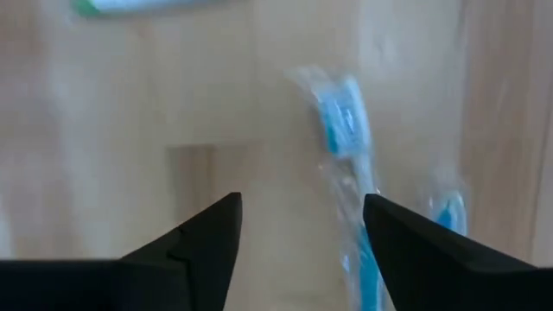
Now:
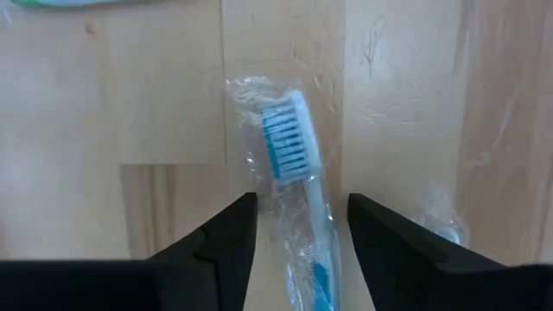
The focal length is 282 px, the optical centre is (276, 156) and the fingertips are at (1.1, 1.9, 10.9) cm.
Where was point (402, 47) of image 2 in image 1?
[407, 39]
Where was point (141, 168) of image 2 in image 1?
[185, 148]
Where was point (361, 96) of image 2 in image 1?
[376, 82]
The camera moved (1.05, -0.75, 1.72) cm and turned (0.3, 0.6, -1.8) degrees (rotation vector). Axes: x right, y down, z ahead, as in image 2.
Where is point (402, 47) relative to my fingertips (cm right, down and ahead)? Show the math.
Match in image 1: (407, 39)
Lens distortion: small
With the camera's turn undone = (407, 39) rotated by (-0.3, -0.6, 1.8) degrees = (407, 45)
Parallax in x = 407 - 402 = 5 px, too small to triangulate
Depth by eye ≈ 9.7 cm
Right of the camera = (x - centre x) * depth / focal length = (402 - 276) * 9.7 / 282 = 4.3 cm
Down from the camera = (y - centre y) * depth / focal length = (47 - 156) * 9.7 / 282 = -3.7 cm
Offset = (right, down, depth) - fingertips = (4.3, -3.7, 9.7) - (1.1, 1.9, 10.9) = (3.2, -5.6, -1.2) cm
Between the fingers? no
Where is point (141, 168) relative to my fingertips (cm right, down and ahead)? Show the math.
Match in image 1: (185, 148)
Lens distortion: small
With the camera's turn undone = (185, 148) rotated by (-0.3, -0.6, 1.8) degrees = (182, 147)
Parallax in x = 182 - 141 = 41 px
Pixels from centre = 182 - 276 = -94 px
Depth = (focal length * move right - pixels from centre * move ahead) / parallax = (282 * 1.05 - (-94) * 1.72) / 41 = (296.1 - (-161.68)) / 41 = 457.78 / 41 = 11.2 cm
Right of the camera = (x - centre x) * depth / focal length = (141 - 276) * 11.2 / 282 = -5.4 cm
Down from the camera = (y - centre y) * depth / focal length = (168 - 156) * 11.2 / 282 = 0.5 cm
Offset = (right, down, depth) - fingertips = (-5.4, 0.5, 11.2) - (1.1, 1.9, 10.9) = (-6.5, -1.4, 0.3) cm
Between the fingers? no
